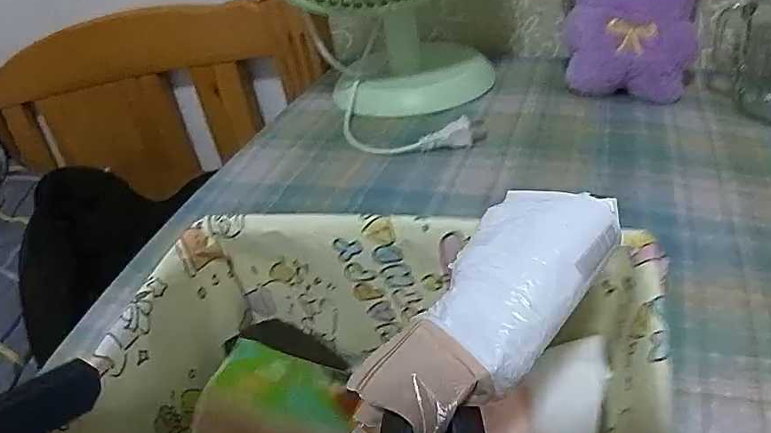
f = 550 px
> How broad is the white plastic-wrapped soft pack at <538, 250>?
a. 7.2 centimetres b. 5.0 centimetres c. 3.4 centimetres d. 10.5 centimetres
c
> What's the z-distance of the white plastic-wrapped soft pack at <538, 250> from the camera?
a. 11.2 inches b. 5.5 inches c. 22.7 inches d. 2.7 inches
b
